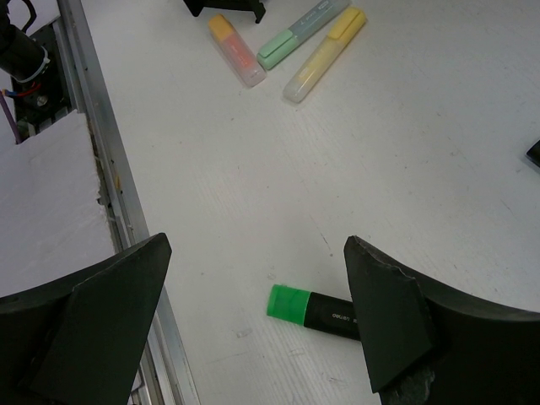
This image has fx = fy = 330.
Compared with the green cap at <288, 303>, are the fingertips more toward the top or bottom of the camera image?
Top
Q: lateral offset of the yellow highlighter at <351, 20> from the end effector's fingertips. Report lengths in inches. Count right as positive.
3.4
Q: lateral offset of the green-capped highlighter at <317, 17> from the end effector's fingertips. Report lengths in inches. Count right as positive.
2.2
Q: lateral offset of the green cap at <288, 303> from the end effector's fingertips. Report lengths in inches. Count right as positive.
0.8
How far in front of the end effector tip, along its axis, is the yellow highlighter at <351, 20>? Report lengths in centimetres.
27.8
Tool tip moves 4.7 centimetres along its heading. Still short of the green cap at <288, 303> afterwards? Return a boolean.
False
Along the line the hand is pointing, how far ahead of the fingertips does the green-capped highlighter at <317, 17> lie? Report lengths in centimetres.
30.9
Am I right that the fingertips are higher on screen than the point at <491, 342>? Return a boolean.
True
